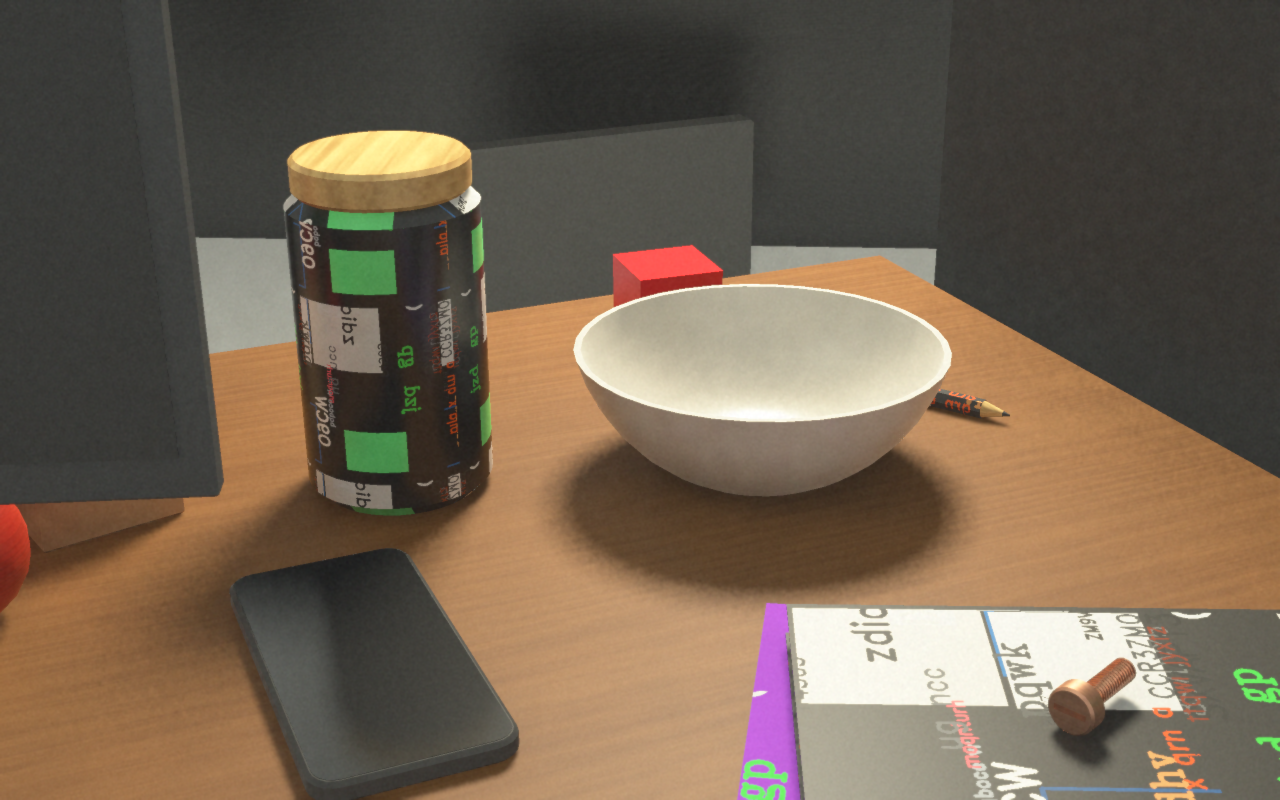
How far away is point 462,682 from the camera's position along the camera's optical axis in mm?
548

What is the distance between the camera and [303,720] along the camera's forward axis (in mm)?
528

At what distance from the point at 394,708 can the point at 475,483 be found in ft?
0.544

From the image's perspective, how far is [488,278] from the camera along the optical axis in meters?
2.886

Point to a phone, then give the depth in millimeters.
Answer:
[369, 675], 552 millimeters

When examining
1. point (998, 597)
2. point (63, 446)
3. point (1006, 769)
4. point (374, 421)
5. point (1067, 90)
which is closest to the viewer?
point (63, 446)

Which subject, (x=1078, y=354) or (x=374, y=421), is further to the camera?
(x=1078, y=354)

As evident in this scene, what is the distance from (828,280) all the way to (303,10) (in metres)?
2.649

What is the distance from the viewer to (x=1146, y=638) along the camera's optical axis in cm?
52.6

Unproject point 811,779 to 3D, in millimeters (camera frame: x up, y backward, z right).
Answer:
(-105, -459, 48)

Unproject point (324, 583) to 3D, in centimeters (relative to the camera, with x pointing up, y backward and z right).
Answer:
(-6.8, -60.9, -11.6)

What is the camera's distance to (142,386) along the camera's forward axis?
41.4 cm

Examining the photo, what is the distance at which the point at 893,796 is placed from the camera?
0.451 m

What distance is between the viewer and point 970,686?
1.644 ft

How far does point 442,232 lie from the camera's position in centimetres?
63.5

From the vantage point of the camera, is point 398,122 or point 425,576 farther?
point 398,122

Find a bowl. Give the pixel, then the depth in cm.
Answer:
(761,376), 76.8 cm

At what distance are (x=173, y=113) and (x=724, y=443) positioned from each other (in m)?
0.302

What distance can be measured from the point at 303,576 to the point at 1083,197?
474mm
